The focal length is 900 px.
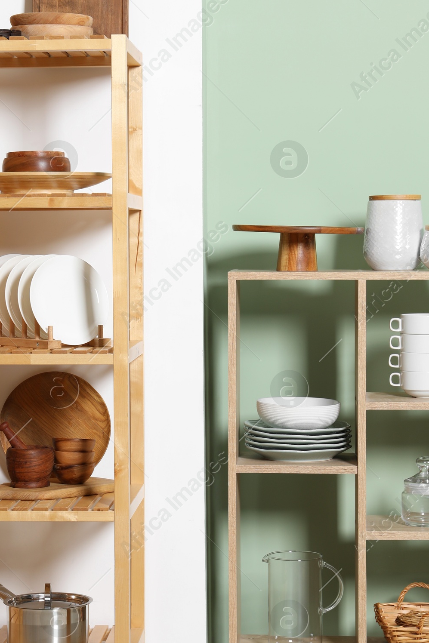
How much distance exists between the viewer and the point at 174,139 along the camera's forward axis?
231 cm

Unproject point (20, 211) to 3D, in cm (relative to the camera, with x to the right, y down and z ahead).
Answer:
(-51, -29, 235)

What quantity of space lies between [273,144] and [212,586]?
4.15 ft

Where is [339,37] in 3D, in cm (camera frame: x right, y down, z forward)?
(35, -80, 252)

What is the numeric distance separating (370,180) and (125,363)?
963mm

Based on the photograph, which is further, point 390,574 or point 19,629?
point 390,574

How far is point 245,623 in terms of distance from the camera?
261 centimetres

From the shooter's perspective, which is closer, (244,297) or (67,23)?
(67,23)

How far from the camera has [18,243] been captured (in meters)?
2.34

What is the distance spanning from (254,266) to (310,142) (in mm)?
387

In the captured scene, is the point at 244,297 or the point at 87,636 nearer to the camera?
the point at 87,636

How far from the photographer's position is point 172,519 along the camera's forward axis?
2360 millimetres

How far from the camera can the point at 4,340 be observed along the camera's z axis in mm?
2138

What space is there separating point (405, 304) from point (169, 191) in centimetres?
74

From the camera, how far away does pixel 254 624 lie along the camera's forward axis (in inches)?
102

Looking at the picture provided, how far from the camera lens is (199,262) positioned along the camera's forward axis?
2334 mm

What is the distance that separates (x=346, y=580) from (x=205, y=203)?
1.13 m

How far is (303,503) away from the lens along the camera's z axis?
2579 mm

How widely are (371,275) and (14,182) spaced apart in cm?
89

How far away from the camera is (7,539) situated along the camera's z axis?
2377 millimetres

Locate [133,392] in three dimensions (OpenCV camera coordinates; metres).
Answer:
(-0.21, 0.18, 2.28)
